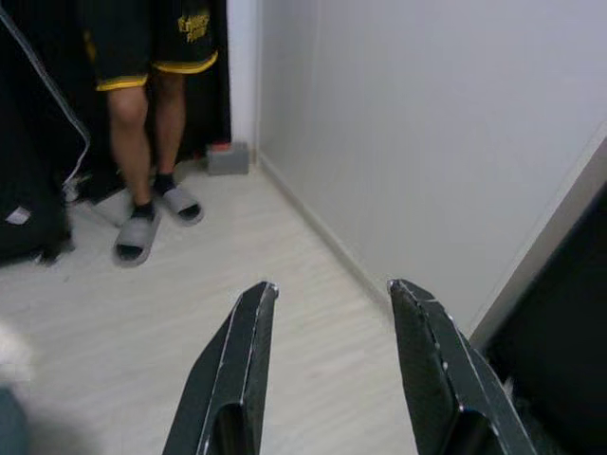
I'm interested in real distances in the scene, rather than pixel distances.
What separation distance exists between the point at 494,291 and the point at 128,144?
0.960m

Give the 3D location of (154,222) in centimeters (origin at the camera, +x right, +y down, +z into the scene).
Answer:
(-50.4, -1.7, 128.0)

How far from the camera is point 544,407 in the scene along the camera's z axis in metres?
0.850

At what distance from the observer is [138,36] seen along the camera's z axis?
949 mm

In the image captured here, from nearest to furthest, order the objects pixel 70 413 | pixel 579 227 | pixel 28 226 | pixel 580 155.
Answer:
1. pixel 580 155
2. pixel 579 227
3. pixel 70 413
4. pixel 28 226

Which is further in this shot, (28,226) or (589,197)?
(28,226)

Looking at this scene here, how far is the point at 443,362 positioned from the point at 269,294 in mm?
48

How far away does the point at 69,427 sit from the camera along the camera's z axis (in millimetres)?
825

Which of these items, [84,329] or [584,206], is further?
[84,329]

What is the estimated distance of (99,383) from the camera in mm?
889

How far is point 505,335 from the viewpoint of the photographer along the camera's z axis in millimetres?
882

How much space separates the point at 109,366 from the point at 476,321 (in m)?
0.845

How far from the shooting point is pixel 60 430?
821 mm

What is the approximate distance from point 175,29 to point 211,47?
135mm

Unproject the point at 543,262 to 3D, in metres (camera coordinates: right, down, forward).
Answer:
(0.465, 0.068, 0.755)

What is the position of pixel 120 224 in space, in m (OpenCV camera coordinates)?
(-0.620, -0.011, 1.292)

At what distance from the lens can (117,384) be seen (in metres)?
0.892

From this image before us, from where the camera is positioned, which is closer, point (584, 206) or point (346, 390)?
point (584, 206)

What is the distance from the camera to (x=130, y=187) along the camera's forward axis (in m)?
1.171

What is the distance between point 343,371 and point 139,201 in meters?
0.797

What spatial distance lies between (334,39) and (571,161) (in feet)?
2.043

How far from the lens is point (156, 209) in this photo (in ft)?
4.503

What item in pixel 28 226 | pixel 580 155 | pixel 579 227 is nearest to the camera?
pixel 580 155
